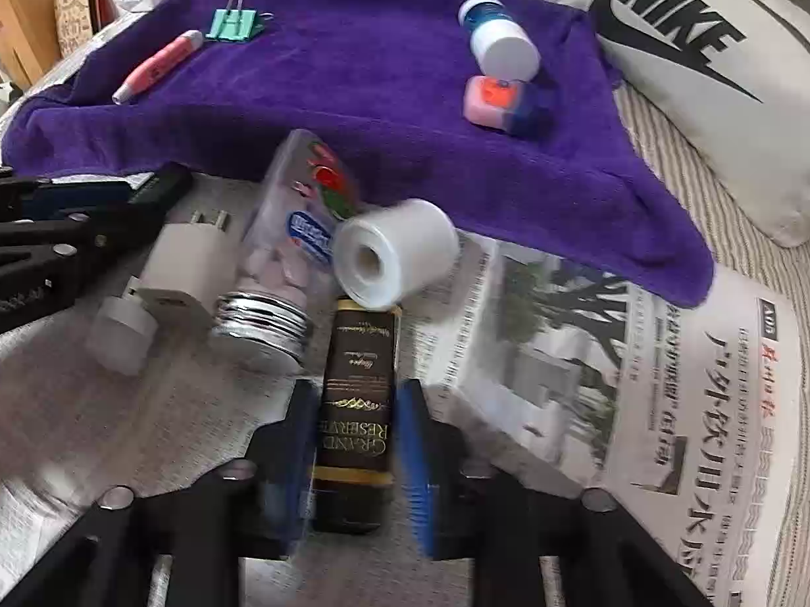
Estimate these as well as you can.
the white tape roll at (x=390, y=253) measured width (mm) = 27
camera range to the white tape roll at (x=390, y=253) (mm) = 118
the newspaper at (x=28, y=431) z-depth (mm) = 115
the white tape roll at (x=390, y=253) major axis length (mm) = 41
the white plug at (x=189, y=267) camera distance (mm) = 126
